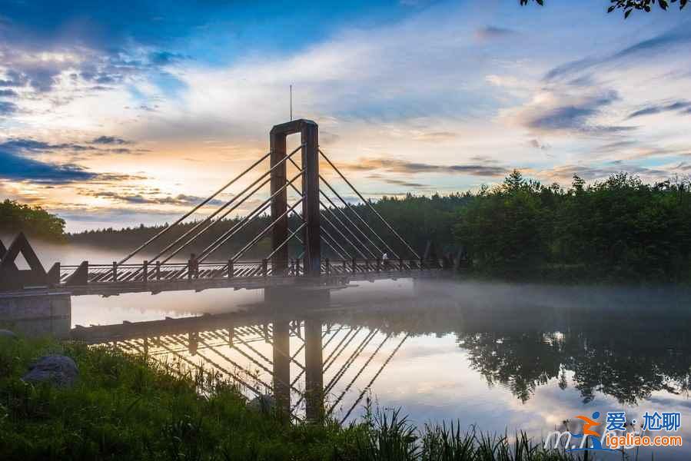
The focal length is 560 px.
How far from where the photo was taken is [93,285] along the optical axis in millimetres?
24109

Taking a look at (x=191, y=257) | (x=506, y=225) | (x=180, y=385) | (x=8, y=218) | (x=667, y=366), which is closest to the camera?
(x=180, y=385)

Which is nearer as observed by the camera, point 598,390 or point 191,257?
point 598,390

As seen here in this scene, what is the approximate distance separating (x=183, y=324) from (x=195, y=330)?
2097mm

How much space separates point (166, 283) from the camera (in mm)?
26594

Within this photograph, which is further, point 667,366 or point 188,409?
point 667,366

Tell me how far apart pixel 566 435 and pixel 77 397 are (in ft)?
24.5

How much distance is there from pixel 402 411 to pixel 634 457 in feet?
13.0

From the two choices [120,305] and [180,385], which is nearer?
[180,385]

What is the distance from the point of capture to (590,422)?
9.98 metres

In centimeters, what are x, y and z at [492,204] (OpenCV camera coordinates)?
(1184, -208, 4516)

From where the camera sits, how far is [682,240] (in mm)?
36469

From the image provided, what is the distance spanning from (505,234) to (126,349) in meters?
31.9

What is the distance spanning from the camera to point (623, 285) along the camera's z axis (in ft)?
119

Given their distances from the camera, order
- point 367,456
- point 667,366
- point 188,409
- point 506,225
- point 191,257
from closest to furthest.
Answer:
point 367,456 → point 188,409 → point 667,366 → point 191,257 → point 506,225

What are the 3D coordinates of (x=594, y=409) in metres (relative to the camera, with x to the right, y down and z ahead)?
(4.87, 3.51, 10.94)

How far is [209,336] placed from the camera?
20859 mm

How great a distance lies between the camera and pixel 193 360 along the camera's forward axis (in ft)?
51.2

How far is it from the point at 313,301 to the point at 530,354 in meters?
17.6

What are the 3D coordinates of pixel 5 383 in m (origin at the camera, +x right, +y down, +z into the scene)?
(-4.94, 2.22, 8.13)

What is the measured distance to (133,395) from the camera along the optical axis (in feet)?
29.7

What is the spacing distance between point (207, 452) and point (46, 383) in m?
2.86

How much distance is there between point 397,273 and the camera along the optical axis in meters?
39.9
